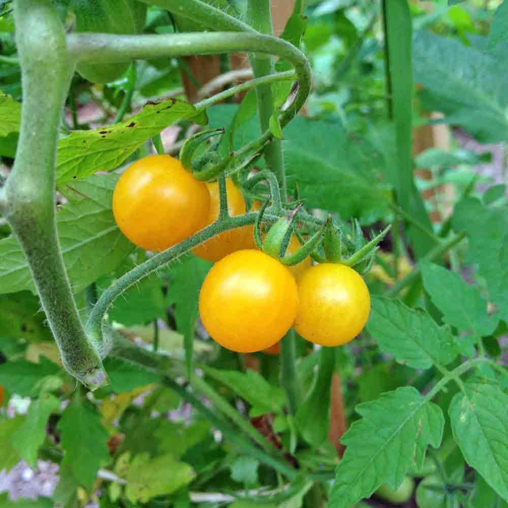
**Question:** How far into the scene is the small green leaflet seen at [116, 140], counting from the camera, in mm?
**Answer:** 206

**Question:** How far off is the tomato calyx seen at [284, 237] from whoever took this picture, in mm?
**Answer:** 208

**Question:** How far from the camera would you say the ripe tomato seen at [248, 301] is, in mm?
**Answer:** 198

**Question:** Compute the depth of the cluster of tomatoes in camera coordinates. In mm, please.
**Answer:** 202

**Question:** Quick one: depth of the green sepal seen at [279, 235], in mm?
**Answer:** 208

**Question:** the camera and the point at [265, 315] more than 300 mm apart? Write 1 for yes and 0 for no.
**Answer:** 0

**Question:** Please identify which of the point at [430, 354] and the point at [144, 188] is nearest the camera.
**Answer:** point at [144, 188]

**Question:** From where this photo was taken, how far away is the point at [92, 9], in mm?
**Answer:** 225

